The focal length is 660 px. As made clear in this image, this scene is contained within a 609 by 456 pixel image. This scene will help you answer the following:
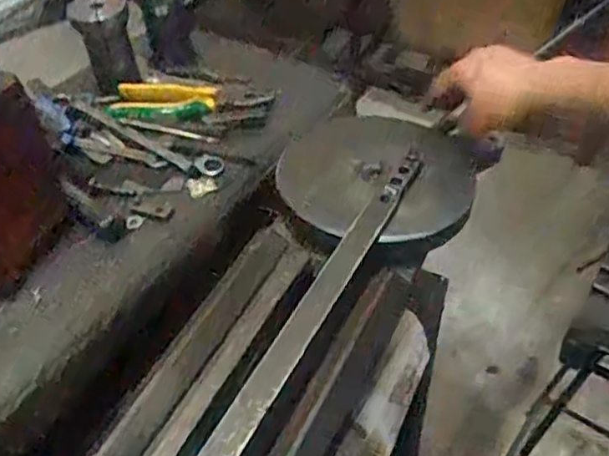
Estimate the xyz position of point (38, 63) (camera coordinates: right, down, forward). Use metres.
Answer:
(-0.315, -0.196, 0.790)

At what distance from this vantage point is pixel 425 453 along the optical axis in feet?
3.91

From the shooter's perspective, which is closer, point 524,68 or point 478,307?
point 524,68

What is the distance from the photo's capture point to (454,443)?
1.22m

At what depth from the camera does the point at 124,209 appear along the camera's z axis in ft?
2.20

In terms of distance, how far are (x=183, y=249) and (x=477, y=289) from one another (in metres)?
1.23

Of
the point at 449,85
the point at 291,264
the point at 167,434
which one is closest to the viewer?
the point at 167,434

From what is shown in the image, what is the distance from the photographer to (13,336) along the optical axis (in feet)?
1.85

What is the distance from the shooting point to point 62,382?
0.54 metres

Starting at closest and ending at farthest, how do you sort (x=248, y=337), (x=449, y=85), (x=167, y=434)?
(x=167, y=434) < (x=248, y=337) < (x=449, y=85)

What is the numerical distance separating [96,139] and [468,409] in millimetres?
909

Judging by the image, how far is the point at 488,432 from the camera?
1.26 meters

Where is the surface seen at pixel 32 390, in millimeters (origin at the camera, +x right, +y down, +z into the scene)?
(-214, 128, 524)

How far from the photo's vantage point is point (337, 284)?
586mm

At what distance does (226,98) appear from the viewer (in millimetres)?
773

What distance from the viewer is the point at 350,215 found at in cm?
59.3

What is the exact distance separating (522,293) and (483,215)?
29.1 centimetres

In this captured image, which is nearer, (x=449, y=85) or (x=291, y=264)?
(x=291, y=264)

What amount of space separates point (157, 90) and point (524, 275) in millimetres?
1182

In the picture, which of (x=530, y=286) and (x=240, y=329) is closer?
(x=240, y=329)

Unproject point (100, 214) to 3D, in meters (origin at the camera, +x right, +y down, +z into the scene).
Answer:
(-0.201, -0.014, 0.658)

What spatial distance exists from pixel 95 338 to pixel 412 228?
306 mm

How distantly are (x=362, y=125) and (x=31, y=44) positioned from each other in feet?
1.34
